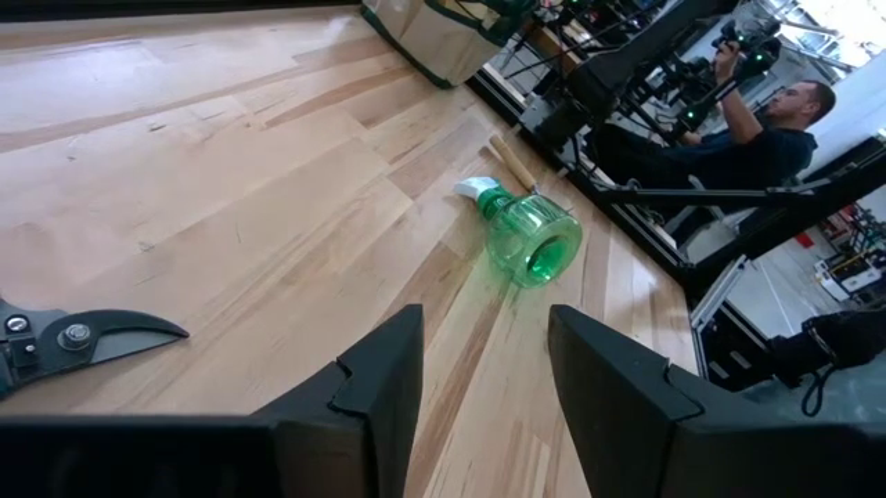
How long is a straight line from the fingertips to the bottle (mm)? Just the number. -> 323
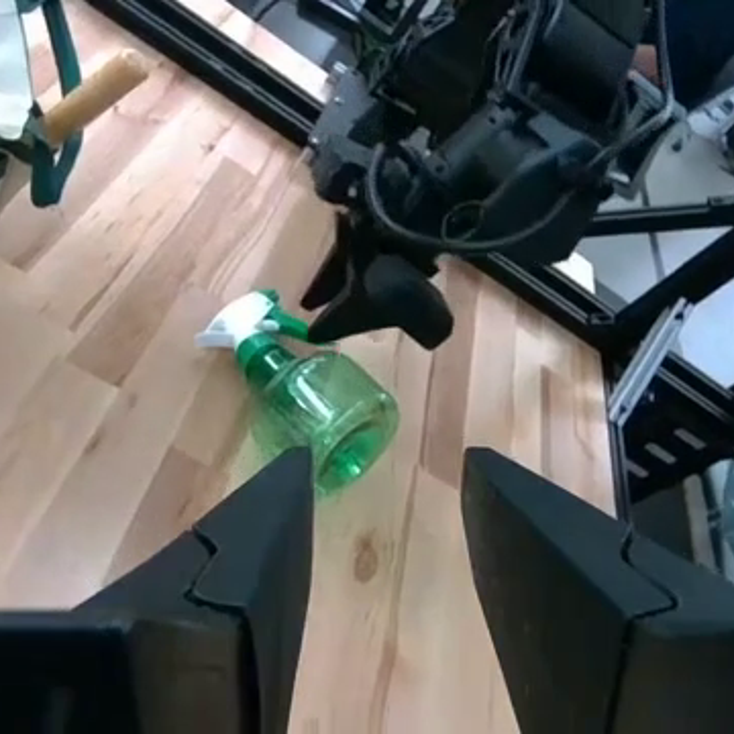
How long is a straight line from the fingertips to the wooden handle seen at [123, 72] (mm)? Just the number. -> 294
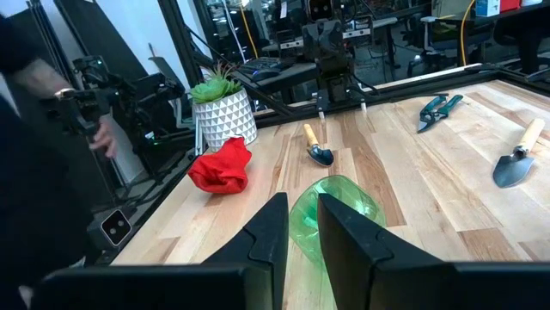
How long is a straight line from the fingertips to the wooden-handled trowel seen at [514, 164] (mm)? Just the number. -> 384
